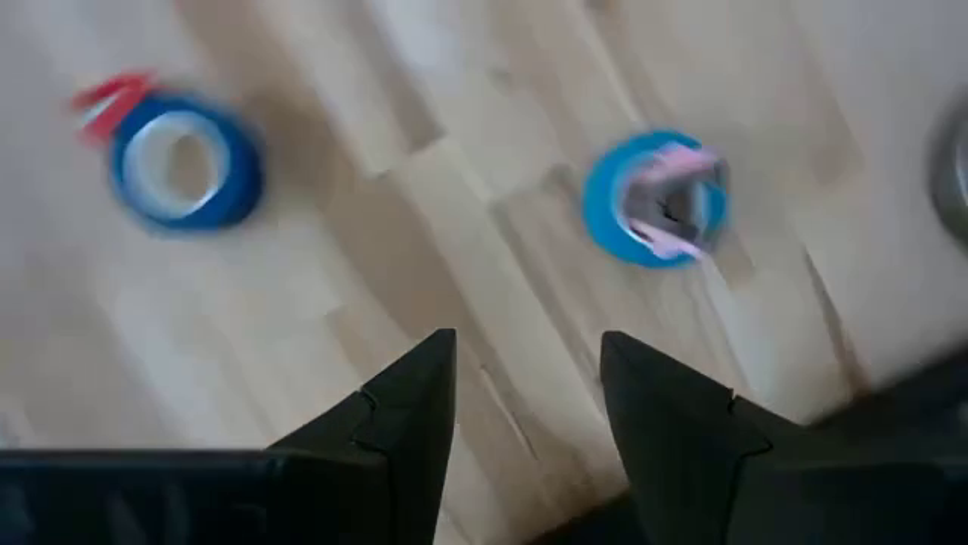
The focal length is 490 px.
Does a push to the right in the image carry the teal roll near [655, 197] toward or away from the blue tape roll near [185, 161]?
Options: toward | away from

away from

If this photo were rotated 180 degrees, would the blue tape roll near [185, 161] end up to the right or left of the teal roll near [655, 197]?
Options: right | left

right

